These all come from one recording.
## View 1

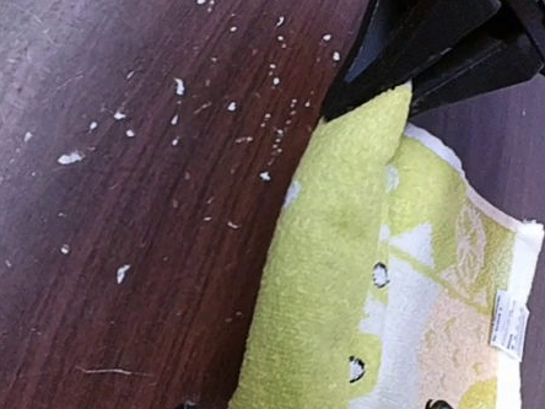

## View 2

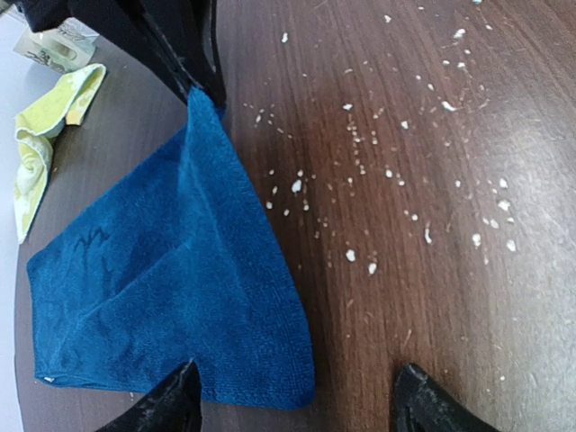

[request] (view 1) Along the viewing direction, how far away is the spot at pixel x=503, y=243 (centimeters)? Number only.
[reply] 19.7
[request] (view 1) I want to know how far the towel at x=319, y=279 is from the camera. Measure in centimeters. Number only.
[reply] 12.2
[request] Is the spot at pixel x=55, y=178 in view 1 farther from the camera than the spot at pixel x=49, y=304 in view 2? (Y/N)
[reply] N.
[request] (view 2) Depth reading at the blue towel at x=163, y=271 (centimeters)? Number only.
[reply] 15.1
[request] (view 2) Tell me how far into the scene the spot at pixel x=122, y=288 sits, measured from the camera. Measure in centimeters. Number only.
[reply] 16.6
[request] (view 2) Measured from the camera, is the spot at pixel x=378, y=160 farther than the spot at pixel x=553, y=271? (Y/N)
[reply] Y.
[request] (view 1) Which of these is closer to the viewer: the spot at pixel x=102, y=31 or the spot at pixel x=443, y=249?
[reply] spot at pixel x=102, y=31
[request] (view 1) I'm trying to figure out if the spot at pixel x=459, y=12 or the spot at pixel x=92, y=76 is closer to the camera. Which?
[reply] spot at pixel x=459, y=12
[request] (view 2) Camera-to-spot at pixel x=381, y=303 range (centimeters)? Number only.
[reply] 10.6
